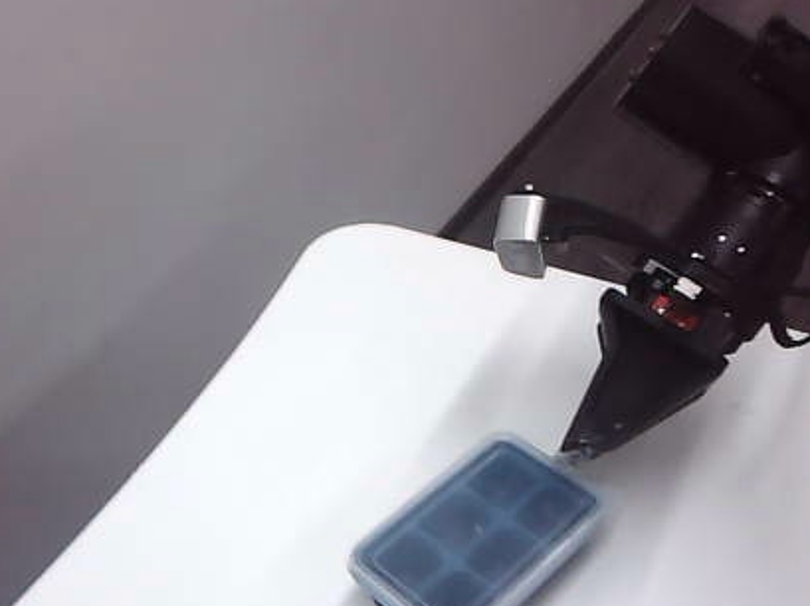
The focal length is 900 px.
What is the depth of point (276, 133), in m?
1.164
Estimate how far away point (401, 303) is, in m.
0.597
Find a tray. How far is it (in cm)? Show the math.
Pixel: (478, 543)
Edge pixels: (426, 490), (531, 595)
Size in pixels = √((531 − 426)² + (595 − 490)²) = 148 px
Actual size ≈ 6.7 cm
Distance from the camera = focal length × actual size / size in pixels = 900 × 6.7 / 148 = 40.7 cm
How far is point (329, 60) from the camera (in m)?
1.221
